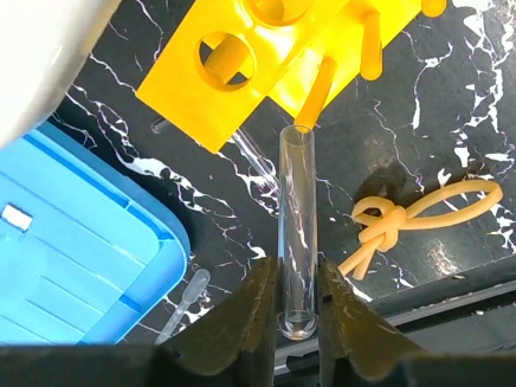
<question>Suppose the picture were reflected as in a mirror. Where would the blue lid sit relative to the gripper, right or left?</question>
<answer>Right.</answer>
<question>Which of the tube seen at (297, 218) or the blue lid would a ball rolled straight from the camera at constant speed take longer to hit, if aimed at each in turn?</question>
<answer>The blue lid.</answer>
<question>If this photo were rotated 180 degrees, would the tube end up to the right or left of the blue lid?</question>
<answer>Left.</answer>
